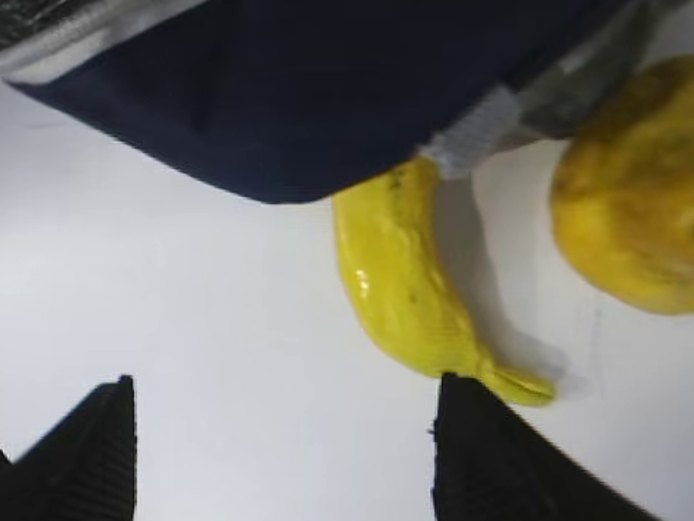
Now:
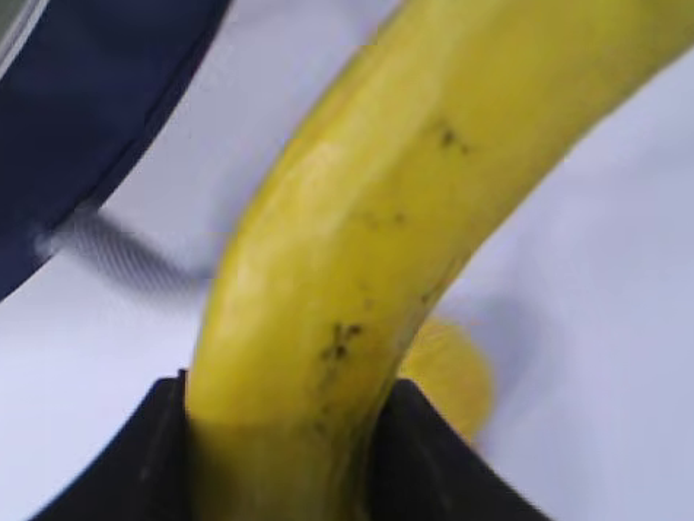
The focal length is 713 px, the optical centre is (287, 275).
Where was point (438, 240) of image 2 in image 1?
moved
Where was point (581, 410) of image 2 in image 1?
out of view
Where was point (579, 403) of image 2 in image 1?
out of view
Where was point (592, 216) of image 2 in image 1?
out of view
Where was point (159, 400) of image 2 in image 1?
on the gripper
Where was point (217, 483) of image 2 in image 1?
moved
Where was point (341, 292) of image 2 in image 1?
moved
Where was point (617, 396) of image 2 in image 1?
out of view
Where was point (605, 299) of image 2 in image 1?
out of view
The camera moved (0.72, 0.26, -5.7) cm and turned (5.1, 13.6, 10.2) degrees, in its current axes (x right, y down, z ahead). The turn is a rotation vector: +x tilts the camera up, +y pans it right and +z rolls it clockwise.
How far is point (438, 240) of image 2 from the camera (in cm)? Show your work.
Match in image 1: it moved, so can't triangulate
Estimated depth ≈ 9.0 cm
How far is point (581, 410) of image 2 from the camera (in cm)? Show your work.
Match in image 1: out of view, so can't triangulate
Estimated depth ≈ 30.9 cm
